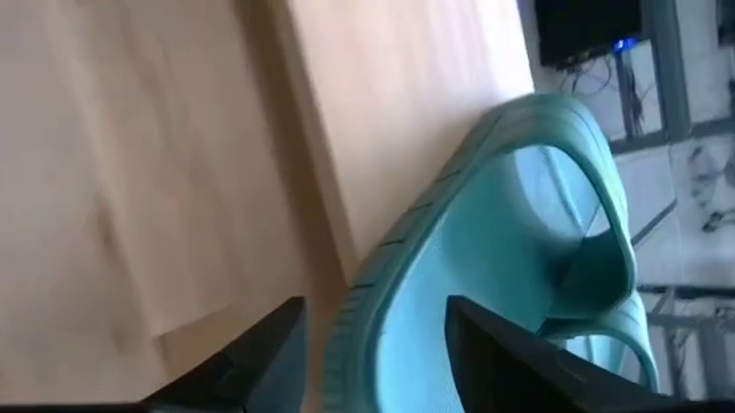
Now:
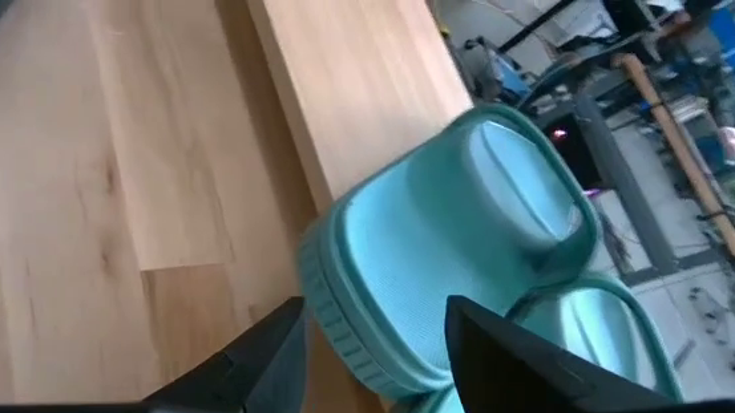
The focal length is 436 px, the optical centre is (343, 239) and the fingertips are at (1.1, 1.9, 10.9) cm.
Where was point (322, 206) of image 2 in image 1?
[349, 270]
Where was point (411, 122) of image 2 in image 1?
[454, 114]
